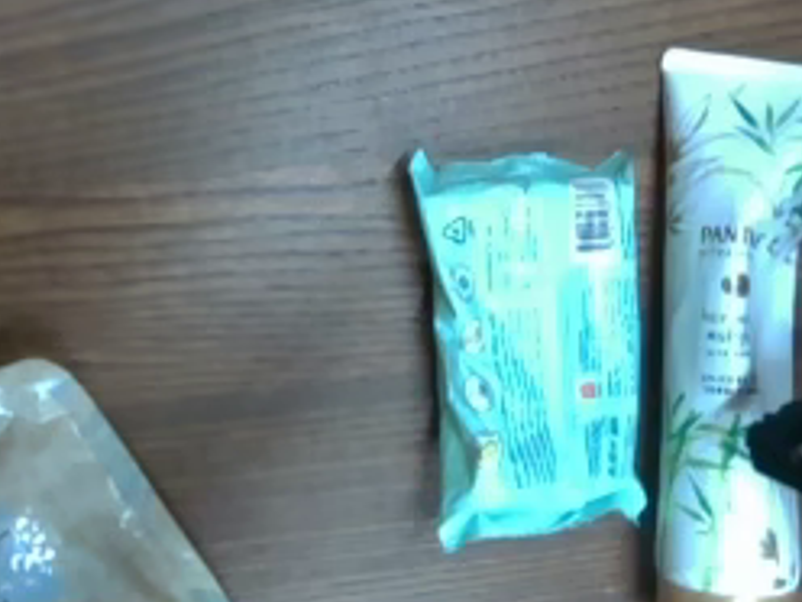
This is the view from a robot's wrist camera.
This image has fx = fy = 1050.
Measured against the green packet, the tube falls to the right in the image.
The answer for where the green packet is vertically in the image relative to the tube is down.
